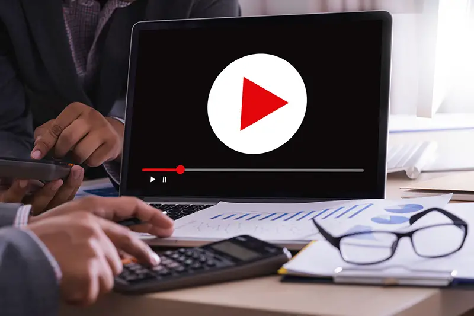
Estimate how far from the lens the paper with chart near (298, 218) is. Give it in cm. 91.3
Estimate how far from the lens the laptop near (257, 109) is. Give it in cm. 108.1
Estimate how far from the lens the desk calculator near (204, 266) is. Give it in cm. 74.1
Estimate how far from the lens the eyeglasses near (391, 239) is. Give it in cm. 77.7
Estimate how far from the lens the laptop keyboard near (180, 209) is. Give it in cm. 102.4
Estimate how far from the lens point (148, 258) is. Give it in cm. 75.2
